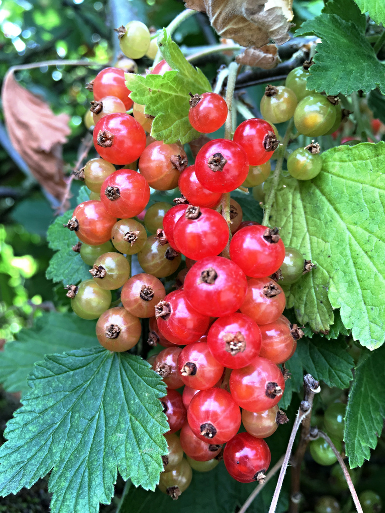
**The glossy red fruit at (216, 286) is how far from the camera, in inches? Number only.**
3.2

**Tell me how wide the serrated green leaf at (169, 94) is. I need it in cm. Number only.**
1.4

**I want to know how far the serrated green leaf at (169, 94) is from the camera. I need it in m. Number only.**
0.095

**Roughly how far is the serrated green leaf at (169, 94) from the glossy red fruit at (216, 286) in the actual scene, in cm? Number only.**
3.7

